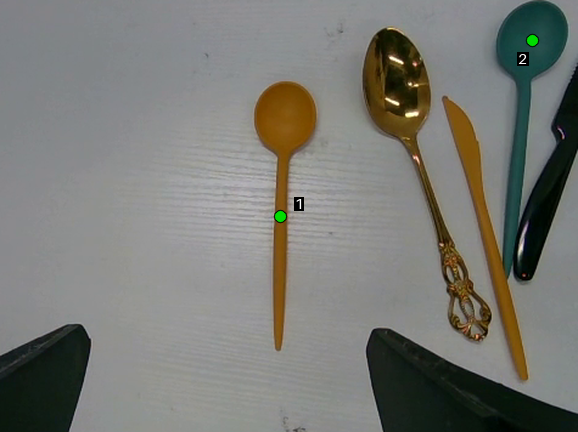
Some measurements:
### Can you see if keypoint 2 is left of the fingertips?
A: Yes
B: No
B

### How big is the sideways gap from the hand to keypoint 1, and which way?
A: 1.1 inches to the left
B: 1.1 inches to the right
B

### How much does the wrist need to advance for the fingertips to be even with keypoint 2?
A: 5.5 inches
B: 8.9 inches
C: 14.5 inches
B

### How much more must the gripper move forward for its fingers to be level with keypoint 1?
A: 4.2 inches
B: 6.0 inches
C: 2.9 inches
B

